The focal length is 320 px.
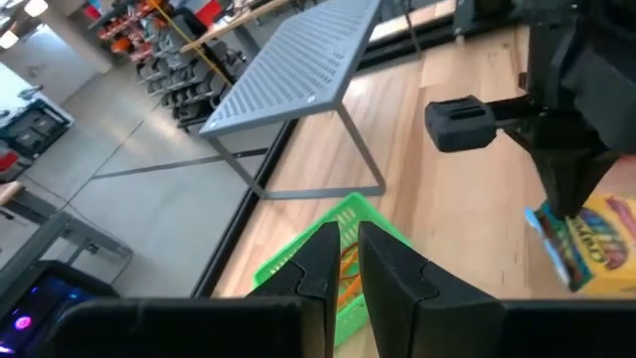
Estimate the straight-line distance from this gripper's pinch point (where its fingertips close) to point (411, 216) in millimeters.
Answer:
284

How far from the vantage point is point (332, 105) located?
0.332 m

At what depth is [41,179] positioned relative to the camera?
4.410 m

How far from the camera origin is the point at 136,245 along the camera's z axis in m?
2.432

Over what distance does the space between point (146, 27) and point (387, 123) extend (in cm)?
265.8

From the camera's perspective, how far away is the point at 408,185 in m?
0.409

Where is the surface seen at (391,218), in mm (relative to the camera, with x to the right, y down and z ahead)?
(85, 44, 390)

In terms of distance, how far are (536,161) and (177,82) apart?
307.7cm

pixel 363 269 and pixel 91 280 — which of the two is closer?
pixel 363 269

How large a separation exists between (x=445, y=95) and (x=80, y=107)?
6.126 m

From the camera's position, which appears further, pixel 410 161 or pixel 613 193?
pixel 410 161

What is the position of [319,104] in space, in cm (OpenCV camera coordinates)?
(-0.1, -8.0, 33.5)

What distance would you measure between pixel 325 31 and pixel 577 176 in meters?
0.373

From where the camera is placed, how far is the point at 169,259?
2.092 metres

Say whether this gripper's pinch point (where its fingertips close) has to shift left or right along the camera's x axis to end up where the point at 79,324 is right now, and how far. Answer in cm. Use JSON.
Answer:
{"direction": "left", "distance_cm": 3.6}

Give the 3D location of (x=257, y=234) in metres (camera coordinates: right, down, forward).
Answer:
(-0.096, 0.080, 0.494)

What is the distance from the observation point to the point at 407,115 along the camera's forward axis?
50.0cm

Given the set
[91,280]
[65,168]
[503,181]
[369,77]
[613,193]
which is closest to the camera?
[613,193]

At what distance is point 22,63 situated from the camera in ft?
14.083

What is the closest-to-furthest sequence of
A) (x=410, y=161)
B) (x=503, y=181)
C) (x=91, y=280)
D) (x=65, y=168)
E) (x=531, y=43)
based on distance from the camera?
(x=531, y=43), (x=503, y=181), (x=410, y=161), (x=91, y=280), (x=65, y=168)

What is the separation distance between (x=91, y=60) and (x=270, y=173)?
5501 millimetres

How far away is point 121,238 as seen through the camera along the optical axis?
8.622ft

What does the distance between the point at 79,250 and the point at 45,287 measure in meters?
0.640

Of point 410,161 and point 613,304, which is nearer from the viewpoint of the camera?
point 613,304

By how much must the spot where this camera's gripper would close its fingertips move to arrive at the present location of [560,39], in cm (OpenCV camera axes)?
(11.8, -9.5, 6.0)

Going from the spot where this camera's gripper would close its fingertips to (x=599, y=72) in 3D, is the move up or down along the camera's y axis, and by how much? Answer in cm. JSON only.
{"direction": "up", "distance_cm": 7.3}

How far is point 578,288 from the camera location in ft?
0.698
